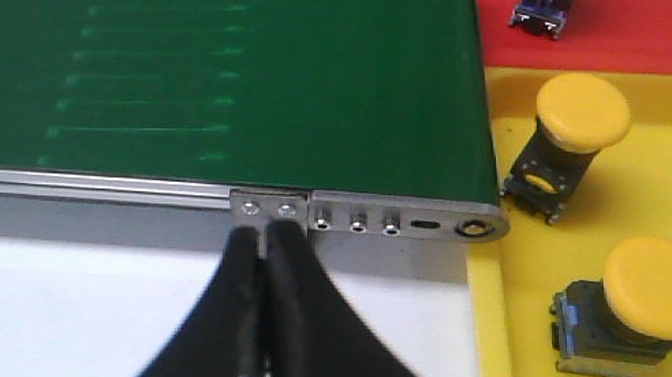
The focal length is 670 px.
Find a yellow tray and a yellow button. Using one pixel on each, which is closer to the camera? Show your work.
Yellow tray: at (641, 185), depth ~ 34.7 cm
Yellow button: at (650, 273), depth ~ 24.3 cm
Compare the depths: 24.3 < 34.7
Closer: yellow button
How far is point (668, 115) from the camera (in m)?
0.36
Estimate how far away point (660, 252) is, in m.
0.25
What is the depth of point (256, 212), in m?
0.29
